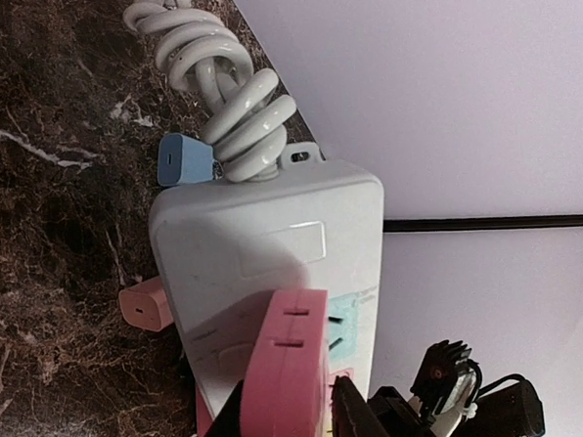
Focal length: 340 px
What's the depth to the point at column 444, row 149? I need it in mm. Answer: 643 millimetres.
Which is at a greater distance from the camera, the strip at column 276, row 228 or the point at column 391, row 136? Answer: The point at column 391, row 136.
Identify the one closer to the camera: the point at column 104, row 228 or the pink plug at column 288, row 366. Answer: The pink plug at column 288, row 366.
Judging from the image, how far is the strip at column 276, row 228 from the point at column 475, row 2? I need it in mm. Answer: 440 millimetres.
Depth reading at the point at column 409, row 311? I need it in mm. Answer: 917 millimetres.
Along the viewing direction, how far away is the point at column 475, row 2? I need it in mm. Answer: 329 millimetres.
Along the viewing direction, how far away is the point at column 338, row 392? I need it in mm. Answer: 83 millimetres.
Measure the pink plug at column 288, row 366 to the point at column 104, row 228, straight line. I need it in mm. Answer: 189 millimetres.
